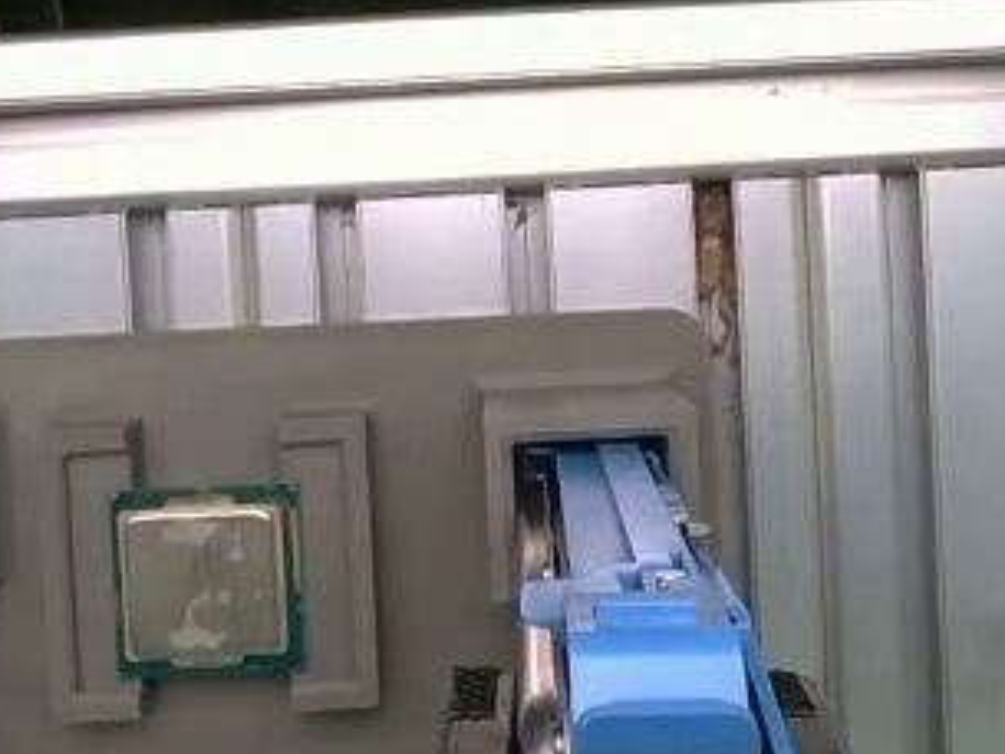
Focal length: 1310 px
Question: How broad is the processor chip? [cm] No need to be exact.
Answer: 3 cm

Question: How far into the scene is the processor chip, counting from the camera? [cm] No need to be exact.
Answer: 25 cm

